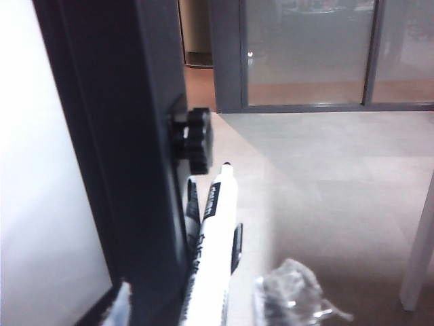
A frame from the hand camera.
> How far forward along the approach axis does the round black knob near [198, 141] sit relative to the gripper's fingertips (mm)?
To be level with the round black knob near [198, 141], the gripper must still advance 25 mm.
